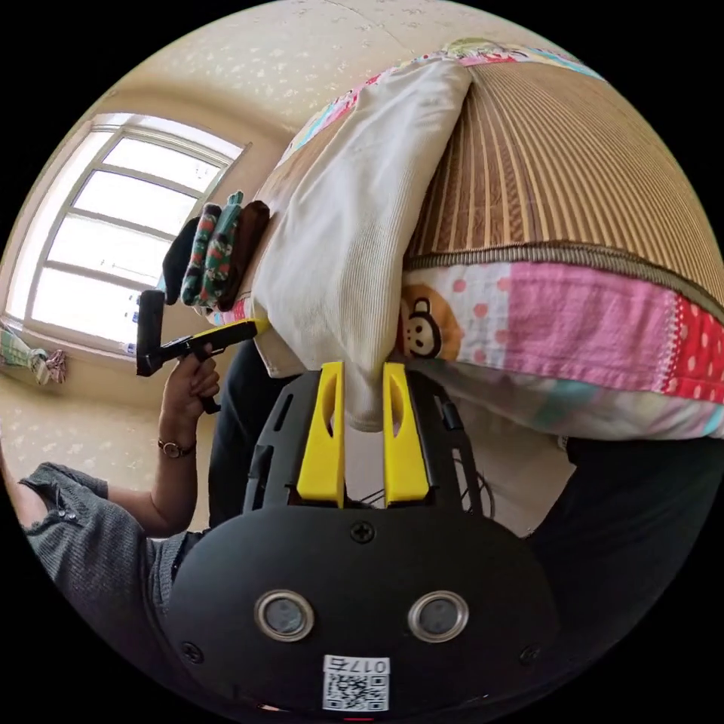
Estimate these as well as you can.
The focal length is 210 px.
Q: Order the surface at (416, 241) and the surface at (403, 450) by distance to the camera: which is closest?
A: the surface at (403, 450)
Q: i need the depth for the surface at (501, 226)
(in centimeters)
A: 9.2 cm
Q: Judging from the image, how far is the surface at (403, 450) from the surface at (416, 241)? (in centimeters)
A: 13.9 cm
